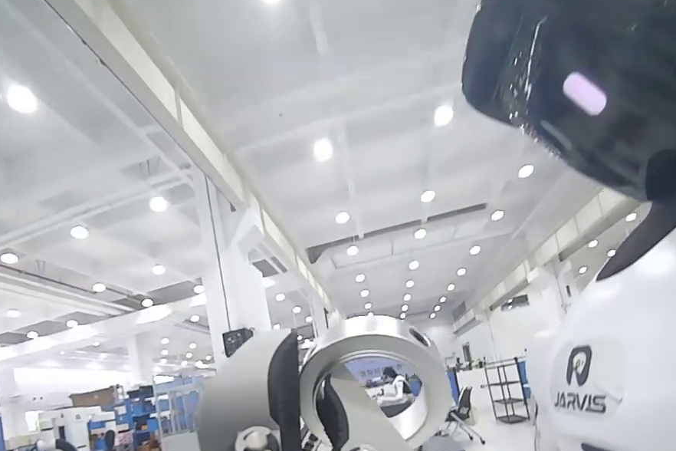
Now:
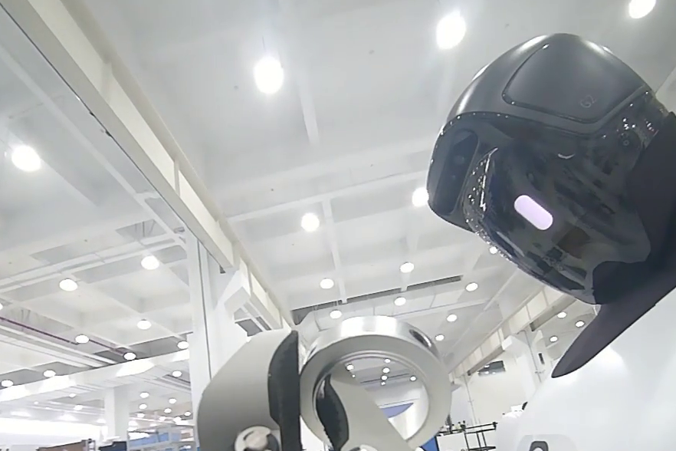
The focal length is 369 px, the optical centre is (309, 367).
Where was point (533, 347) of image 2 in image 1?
[561, 279]
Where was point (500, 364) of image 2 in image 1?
[524, 298]
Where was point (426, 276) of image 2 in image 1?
[448, 205]
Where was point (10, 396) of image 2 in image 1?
[37, 348]
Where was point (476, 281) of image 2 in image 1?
[502, 209]
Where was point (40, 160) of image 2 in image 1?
[36, 100]
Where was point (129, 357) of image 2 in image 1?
[146, 303]
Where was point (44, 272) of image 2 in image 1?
[53, 220]
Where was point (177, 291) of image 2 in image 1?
[188, 234]
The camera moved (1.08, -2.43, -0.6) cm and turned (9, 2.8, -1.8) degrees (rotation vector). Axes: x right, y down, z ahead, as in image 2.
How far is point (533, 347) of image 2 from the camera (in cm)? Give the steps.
Match in image 1: (561, 279)
Lens distortion: too large to triangulate
Depth by eye ≈ 726.8 cm
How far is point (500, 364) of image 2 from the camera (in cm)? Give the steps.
Match in image 1: (524, 298)
Lens distortion: small
Without the rotation = (524, 298) rotated by (-9, -2.8, 1.8) degrees = (499, 364)
Disparity in x = 499 - 500 = -1 px, too small to triangulate
Depth by eye ≈ 740.7 cm
